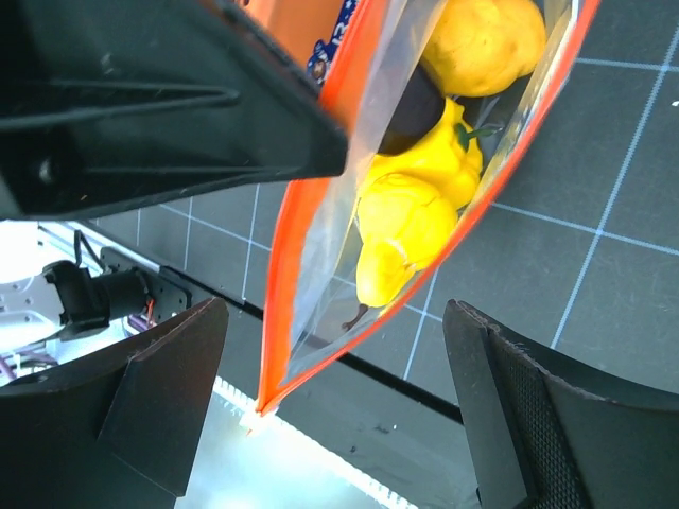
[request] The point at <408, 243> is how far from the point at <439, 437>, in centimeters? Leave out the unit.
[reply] 23.0
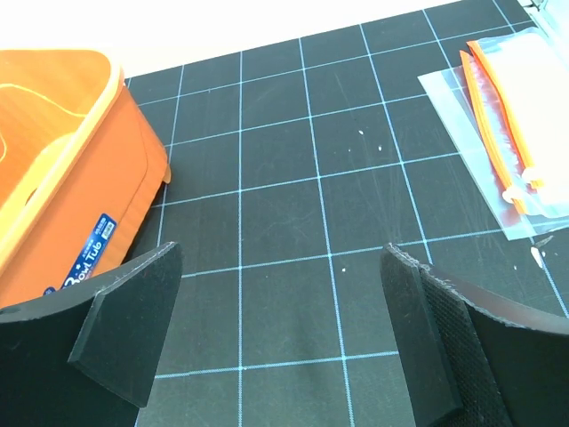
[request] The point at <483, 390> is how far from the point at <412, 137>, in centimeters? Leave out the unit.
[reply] 41.2
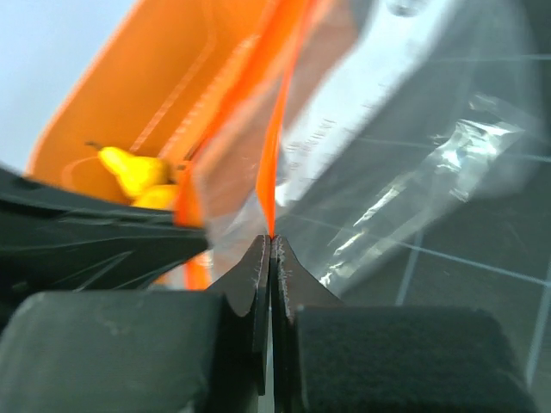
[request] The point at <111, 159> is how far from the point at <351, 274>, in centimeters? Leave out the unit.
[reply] 34.5
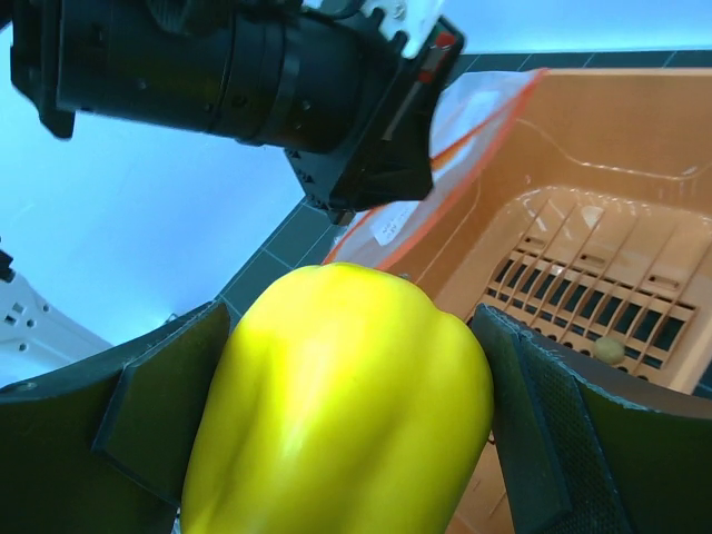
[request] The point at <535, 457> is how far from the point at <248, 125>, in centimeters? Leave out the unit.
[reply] 14.3
